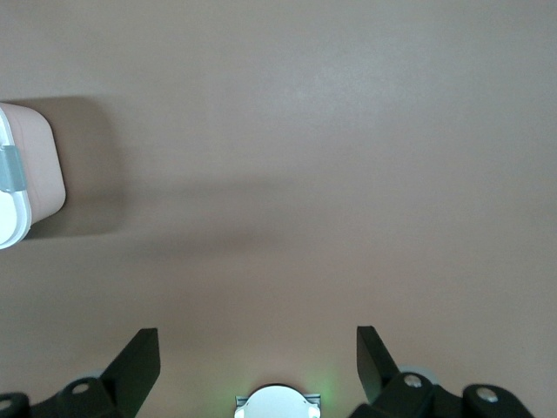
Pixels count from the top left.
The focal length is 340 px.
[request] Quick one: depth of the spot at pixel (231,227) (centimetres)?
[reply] 64.5 centimetres
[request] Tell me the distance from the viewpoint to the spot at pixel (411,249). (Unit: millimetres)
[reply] 648 millimetres
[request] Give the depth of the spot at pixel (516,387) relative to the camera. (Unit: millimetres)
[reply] 715 millimetres
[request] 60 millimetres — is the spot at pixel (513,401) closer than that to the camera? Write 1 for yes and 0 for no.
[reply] 0
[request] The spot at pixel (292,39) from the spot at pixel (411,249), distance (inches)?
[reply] 17.3 inches
